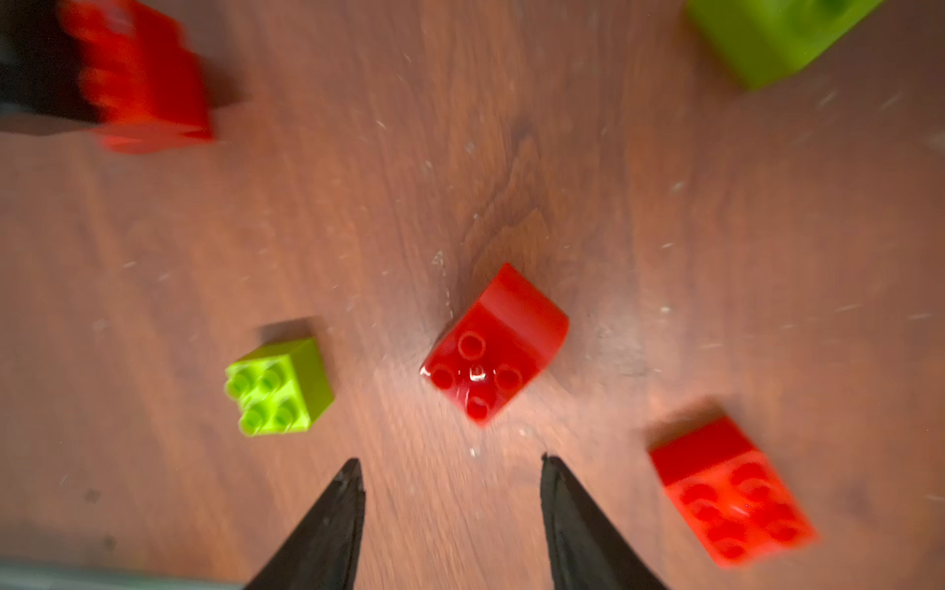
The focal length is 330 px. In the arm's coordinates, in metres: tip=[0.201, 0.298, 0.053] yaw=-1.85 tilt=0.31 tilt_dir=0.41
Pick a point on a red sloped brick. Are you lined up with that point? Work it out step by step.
Red sloped brick: at (493, 347)
Going straight down, the gripper lands at: (471, 426)
Offset right in the picture ≈ 0.007 m
Offset up in the picture ≈ 0.027 m
Picture right, in the arm's axes = (cos(yaw), sin(yaw)) = (cos(-1.85), sin(-1.85)) = (-0.276, -0.961)
Picture up, in the arm's axes = (-sin(yaw), cos(yaw)) = (0.961, -0.276)
Move = offset right × picture right + offset up × picture up = 0.007 × (-0.276, -0.961) + 0.027 × (0.961, -0.276) = (0.024, -0.014) m
New position = tip + move = (0.201, 0.298) + (0.024, -0.014) = (0.225, 0.284) m
Distance to move = √(0.024² + (-0.014)²) = 0.028 m
Lined up (within 0.02 m)? 0.028 ≥ 0.02, so no
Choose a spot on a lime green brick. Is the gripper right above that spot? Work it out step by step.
Lime green brick: at (278, 385)
Going straight down, the gripper lands at: (471, 426)
Offset right in the picture ≈ -0.080 m
Offset up in the picture ≈ 0.004 m
Picture right, in the arm's axes = (cos(yaw), sin(yaw)) = (cos(-1.85), sin(-1.85)) = (-0.276, -0.961)
Picture up, in the arm's axes = (-sin(yaw), cos(yaw)) = (0.961, -0.276)
Move = offset right × picture right + offset up × picture up = -0.080 × (-0.276, -0.961) + 0.004 × (0.961, -0.276) = (0.026, 0.076) m
New position = tip + move = (0.201, 0.298) + (0.026, 0.076) = (0.227, 0.374) m
Distance to move = √(0.026² + 0.076²) = 0.080 m
Lined up (within 0.02 m)? 0.080 ≥ 0.02, so no
